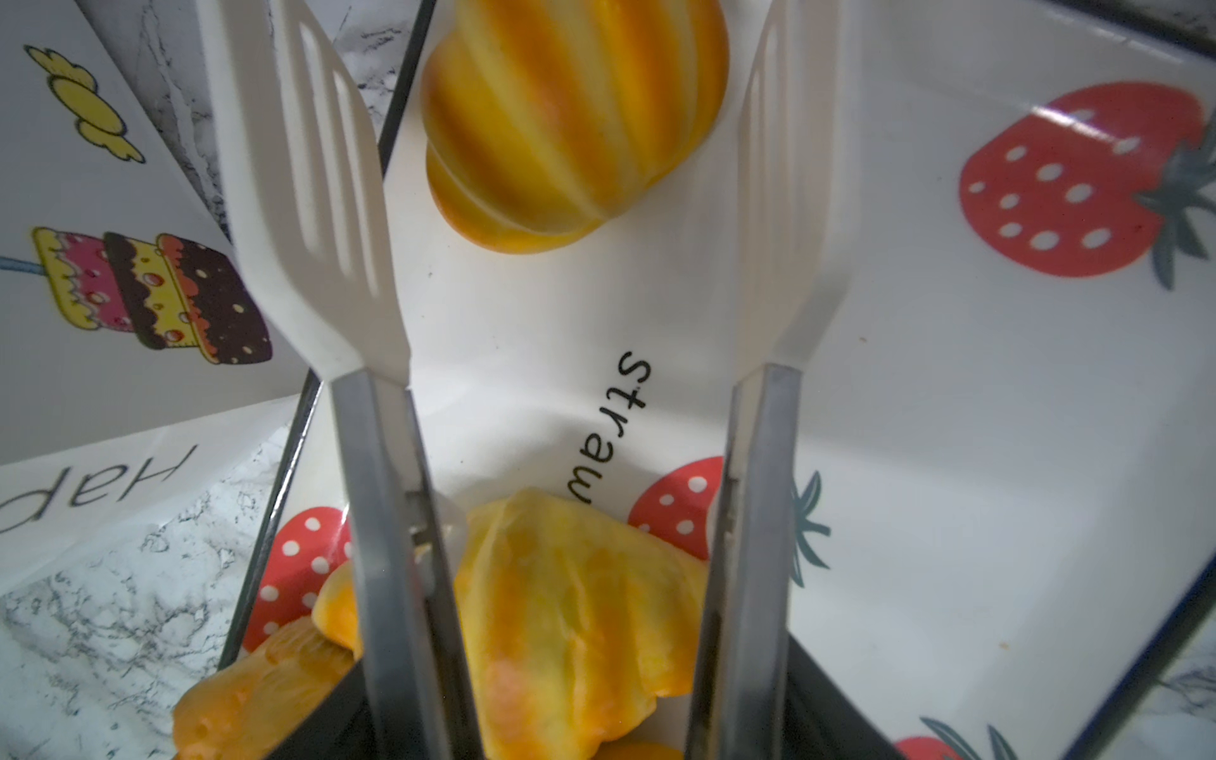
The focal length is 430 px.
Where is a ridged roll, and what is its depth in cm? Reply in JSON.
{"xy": [572, 119], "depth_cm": 9.7}
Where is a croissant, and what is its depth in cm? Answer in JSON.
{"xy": [565, 626], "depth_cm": 11.3}
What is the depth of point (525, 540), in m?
0.12
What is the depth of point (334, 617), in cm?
14.7
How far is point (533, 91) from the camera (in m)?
0.09
